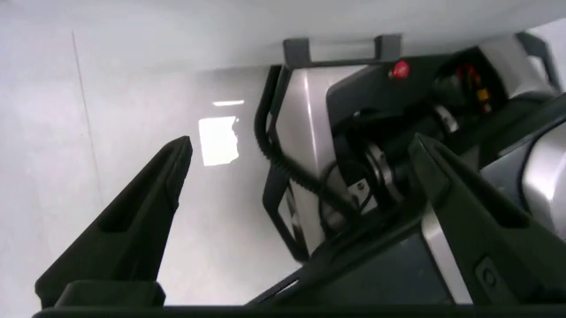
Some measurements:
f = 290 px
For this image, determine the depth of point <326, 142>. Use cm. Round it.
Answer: Around 44cm.
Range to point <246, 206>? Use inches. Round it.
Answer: 27in from the camera.
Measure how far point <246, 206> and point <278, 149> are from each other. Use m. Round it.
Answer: My estimate is 0.24m.
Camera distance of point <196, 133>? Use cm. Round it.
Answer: Roughly 64cm.
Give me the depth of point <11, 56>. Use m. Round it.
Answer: I'd say 0.56m.
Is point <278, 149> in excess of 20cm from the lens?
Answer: yes
